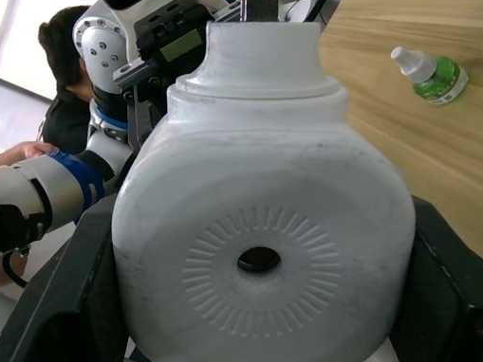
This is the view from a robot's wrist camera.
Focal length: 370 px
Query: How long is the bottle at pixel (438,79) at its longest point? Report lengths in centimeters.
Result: 8.0
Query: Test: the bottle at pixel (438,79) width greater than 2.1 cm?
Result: yes
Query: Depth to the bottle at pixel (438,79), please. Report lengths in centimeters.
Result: 37.1
